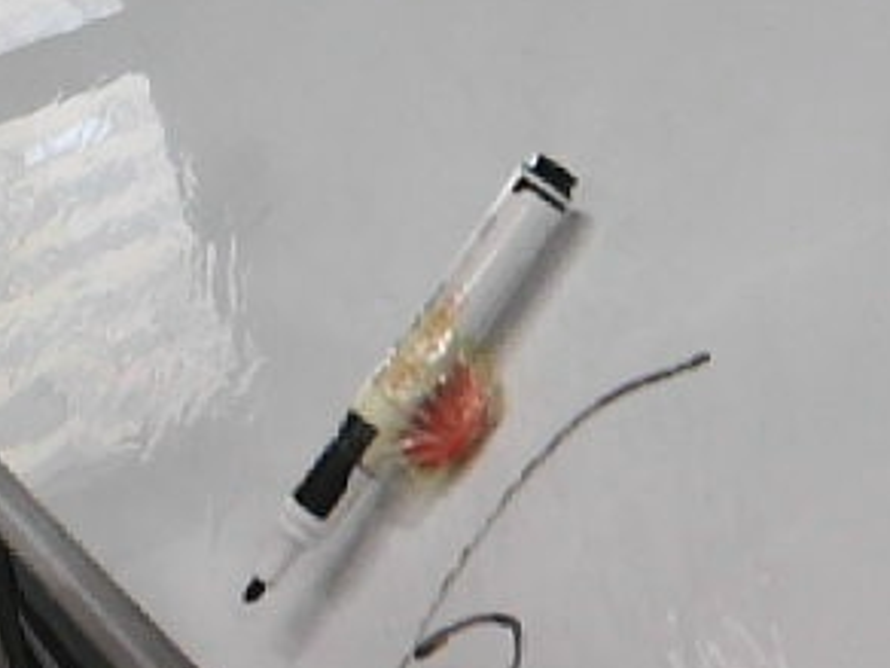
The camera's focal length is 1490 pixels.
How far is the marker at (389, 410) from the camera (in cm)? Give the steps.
True size ≈ 13.8 cm
Endpoints: (256, 599), (562, 169)
Size in pixels = √((562 − 256)² + (599 − 169)²) = 528 px
Distance = focal length × true size ÷ size in pixels = 1490 × 13.8 ÷ 528 = 38.9 cm
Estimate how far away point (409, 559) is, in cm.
38.8
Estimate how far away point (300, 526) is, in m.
0.385
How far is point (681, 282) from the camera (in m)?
0.354
